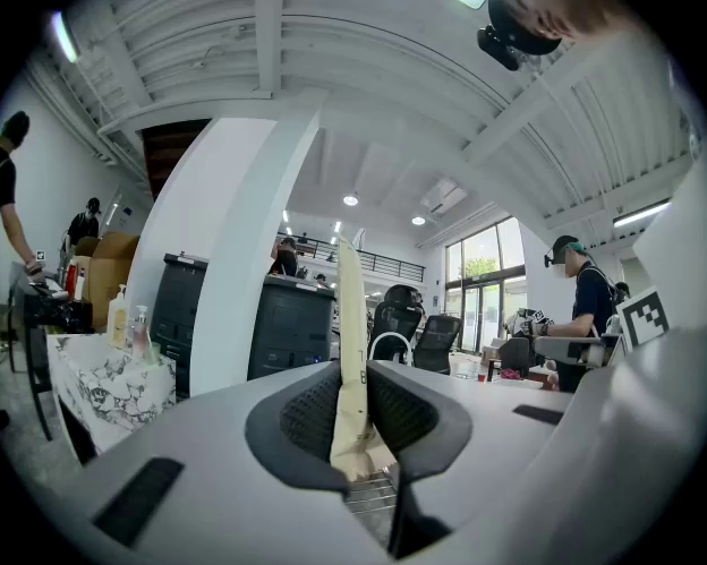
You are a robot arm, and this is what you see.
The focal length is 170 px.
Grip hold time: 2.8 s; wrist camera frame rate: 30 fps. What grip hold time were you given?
The grip hold time is 2.8 s.
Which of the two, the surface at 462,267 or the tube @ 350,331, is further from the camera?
surface at 462,267
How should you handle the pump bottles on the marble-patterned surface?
Keep upright, grip the body gently, avoid pressing the pump.
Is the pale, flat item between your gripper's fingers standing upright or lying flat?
It is standing upright.
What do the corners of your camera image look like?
The corners are dark, as the wide fisheye view is cut off by a rounded black border.
